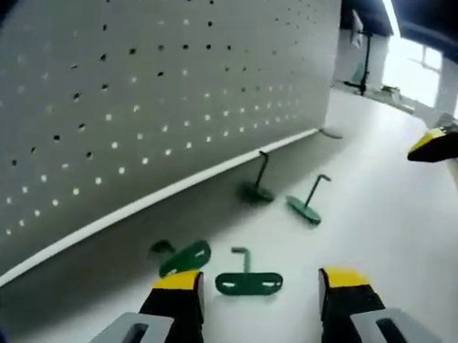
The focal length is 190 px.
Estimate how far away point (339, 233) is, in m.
0.172
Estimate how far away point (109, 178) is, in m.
0.140
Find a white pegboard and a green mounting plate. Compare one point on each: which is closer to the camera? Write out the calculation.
White pegboard: at (132, 73), depth ≈ 11.7 cm
Green mounting plate: at (296, 203), depth ≈ 19.7 cm
Compare the depths: 11.7 < 19.7
Closer to the camera: white pegboard
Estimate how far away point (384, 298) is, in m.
0.110
